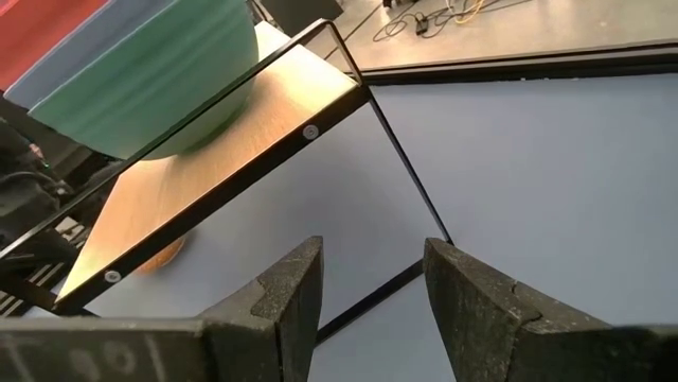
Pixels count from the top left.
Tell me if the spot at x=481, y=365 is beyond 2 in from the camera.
Yes.
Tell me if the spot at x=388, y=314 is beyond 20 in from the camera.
No.
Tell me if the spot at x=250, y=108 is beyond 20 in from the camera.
No.
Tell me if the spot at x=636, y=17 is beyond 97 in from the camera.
No.
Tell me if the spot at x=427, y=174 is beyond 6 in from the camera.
Yes.
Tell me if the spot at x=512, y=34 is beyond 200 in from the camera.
No.
